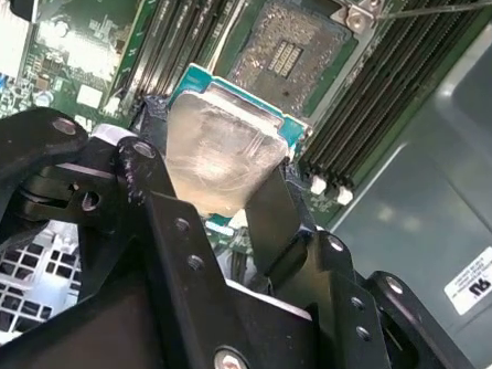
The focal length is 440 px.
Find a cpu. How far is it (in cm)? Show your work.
Location: (221, 143)
Endpoints: (167, 119), (265, 176)
Apparent size = √((265 − 167)² + (176 − 119)²) = 113 px
Physical size ≈ 4.0 cm
Depth = focal length × physical size ÷ apparent size = 440 × 4.0 ÷ 113 = 15.6 cm
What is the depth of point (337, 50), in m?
0.243
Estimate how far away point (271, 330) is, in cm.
8.2
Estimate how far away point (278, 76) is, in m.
0.252
